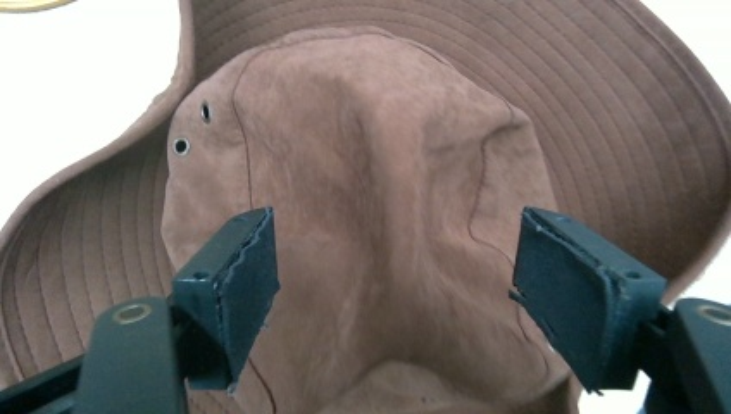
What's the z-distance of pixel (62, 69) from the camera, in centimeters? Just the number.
21.4

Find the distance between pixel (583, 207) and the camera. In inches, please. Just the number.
8.6

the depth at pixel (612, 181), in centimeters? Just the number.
21.9

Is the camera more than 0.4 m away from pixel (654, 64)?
no

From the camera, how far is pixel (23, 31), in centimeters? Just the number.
21.5

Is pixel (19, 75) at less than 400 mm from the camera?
yes

